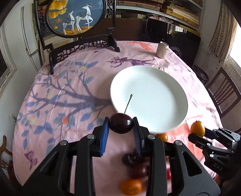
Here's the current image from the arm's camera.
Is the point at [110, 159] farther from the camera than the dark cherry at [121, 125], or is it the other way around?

the point at [110, 159]

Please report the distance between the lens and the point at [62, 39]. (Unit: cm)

86.4 centimeters

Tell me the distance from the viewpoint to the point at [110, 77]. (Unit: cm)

33.0 centimeters

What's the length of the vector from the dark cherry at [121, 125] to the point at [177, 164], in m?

0.076 meters

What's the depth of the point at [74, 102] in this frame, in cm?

26.5 centimeters

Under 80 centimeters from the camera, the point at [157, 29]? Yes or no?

no

